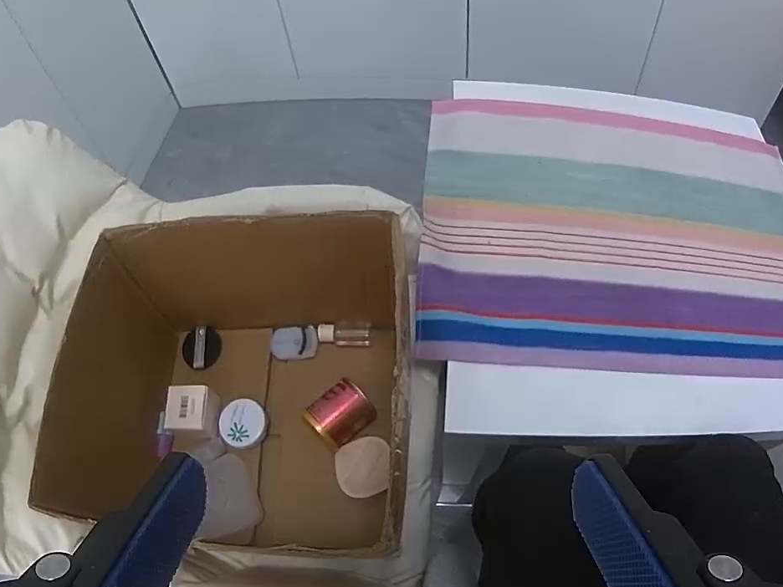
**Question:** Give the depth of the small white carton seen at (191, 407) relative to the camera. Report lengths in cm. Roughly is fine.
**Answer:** Close to 53 centimeters.

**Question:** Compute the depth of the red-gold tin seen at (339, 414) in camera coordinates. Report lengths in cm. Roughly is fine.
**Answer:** Somewhere near 51 centimeters.

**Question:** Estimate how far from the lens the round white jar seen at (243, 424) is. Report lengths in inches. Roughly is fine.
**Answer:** 21 inches from the camera.

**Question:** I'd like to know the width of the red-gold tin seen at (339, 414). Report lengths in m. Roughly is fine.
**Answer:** Around 0.06 meters across.

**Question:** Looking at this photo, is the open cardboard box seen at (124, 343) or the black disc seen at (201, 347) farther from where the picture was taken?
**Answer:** It's the black disc.

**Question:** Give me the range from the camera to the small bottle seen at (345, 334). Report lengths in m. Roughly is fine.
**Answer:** It's roughly 0.61 meters from the lens.

